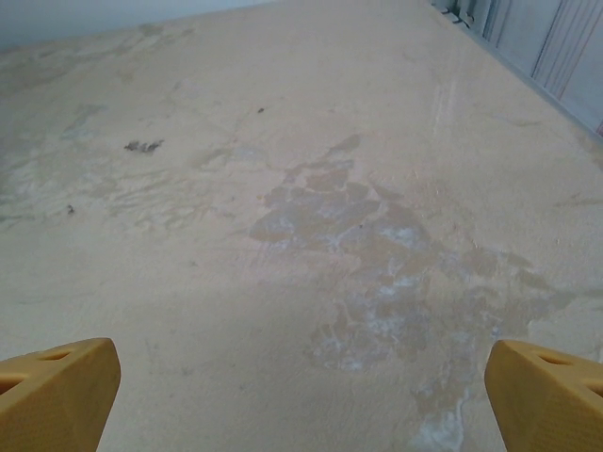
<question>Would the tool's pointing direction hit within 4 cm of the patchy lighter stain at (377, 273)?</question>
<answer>No.</answer>
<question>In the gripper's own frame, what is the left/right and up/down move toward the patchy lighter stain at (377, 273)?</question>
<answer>Right by 1.6 in; down by 1.6 in.</answer>
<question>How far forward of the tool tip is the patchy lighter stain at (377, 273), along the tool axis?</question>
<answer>3.9 in.</answer>
